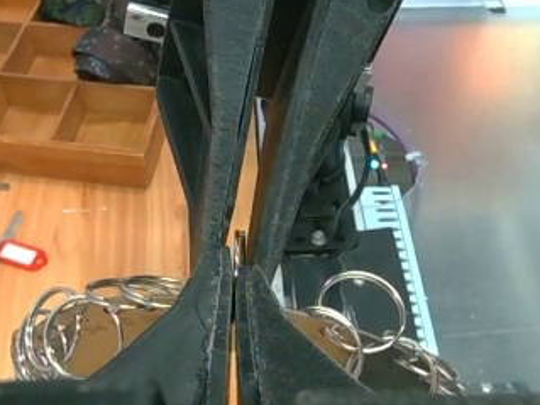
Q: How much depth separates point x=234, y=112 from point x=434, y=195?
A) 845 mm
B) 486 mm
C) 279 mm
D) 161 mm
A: B)
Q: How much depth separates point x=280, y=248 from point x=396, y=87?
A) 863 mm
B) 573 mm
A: B)
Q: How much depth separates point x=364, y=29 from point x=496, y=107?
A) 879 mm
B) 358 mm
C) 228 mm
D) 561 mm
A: D)
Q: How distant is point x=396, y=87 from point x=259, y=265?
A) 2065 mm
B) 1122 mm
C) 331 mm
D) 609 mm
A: D)
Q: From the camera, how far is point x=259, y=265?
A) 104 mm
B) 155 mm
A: B)
